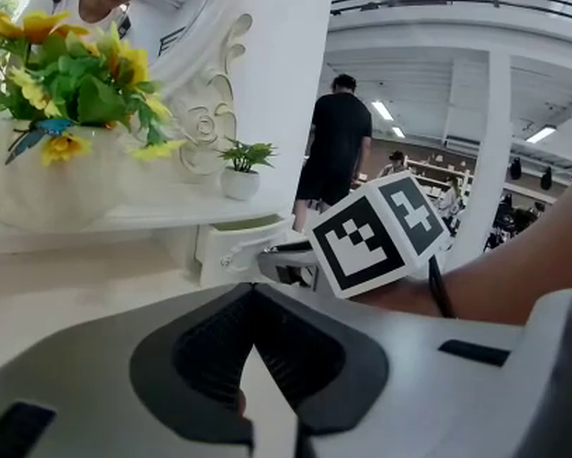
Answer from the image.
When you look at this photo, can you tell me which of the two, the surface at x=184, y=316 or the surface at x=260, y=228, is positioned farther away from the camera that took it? The surface at x=260, y=228 is further.
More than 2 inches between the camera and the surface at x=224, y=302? Yes
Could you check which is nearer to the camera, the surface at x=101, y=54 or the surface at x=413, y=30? The surface at x=101, y=54, by the look of it.
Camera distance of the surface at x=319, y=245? 6.5 inches, roughly.
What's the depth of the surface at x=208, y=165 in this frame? I'd say 12.9 inches.
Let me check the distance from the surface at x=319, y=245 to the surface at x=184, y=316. Roughly 4.3 inches in a straight line.
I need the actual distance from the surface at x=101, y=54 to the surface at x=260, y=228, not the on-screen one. Roughly 9.6 inches.
